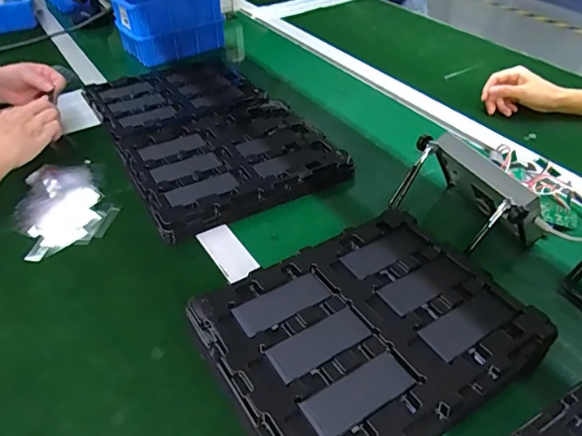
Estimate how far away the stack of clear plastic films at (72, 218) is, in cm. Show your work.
Opposite edges: (13, 211), (119, 211)
Actual size ≈ 14.5 cm
Apparent size = 119 - 13 = 106 px
Focal length ≈ 480 px
Distance = focal length · actual size / apparent size = 480 · 14.5 / 106 = 65.7 cm
